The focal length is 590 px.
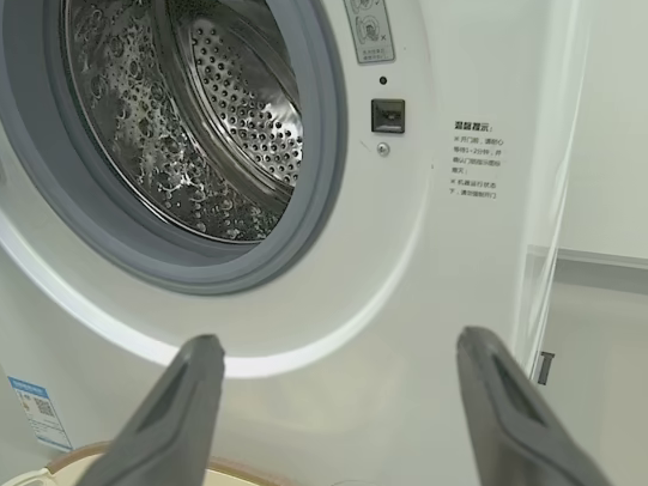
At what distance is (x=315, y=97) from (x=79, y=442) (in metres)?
0.544

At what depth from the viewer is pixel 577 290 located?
105.2 cm

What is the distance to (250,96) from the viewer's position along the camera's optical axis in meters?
0.737

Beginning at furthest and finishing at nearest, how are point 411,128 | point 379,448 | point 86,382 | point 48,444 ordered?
point 48,444
point 86,382
point 379,448
point 411,128

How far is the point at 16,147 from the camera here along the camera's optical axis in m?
0.538

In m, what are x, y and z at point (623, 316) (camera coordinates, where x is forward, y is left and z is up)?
(0.970, -0.499, -0.123)

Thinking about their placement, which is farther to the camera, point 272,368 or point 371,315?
point 272,368

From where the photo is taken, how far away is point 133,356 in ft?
1.917

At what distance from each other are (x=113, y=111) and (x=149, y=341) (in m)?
0.239

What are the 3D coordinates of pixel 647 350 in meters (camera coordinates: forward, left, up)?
(0.887, -0.495, -0.164)

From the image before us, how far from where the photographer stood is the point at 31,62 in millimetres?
519

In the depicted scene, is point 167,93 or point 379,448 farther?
point 167,93

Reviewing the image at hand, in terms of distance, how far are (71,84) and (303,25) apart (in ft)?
0.973

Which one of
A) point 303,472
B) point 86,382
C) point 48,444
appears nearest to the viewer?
point 303,472

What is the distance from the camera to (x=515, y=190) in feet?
1.153

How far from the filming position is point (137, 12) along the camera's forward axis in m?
0.688

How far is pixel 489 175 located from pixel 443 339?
128mm

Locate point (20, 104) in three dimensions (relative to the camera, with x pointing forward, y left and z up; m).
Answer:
(0.518, 0.257, 0.117)

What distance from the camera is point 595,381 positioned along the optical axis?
0.827 metres

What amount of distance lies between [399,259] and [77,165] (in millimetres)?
328

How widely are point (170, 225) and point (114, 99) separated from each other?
0.153 meters

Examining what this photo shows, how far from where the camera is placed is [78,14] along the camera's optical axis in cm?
56.4
